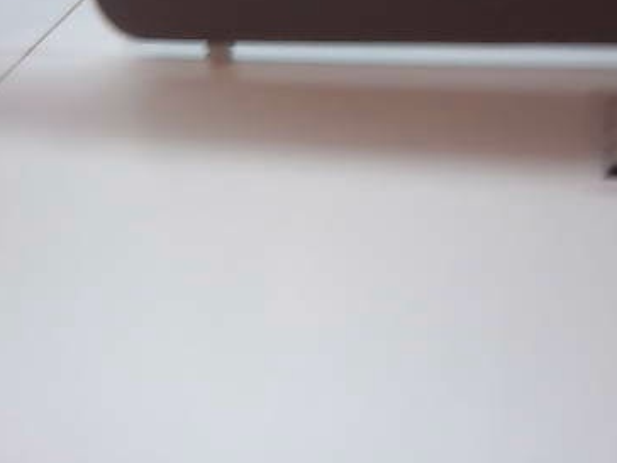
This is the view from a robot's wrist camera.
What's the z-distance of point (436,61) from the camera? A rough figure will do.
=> 64 centimetres from the camera.
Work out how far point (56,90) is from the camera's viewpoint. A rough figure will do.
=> I'd say 69 centimetres.
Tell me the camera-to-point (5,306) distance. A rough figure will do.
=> 48 centimetres or so.
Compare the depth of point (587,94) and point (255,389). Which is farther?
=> Point (587,94) is the more distant one.
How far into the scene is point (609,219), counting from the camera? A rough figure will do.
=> Roughly 46 centimetres from the viewpoint.
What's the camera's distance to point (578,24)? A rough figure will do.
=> Maybe 56 centimetres.
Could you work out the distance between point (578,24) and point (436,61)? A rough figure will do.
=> Somewhere around 11 centimetres.
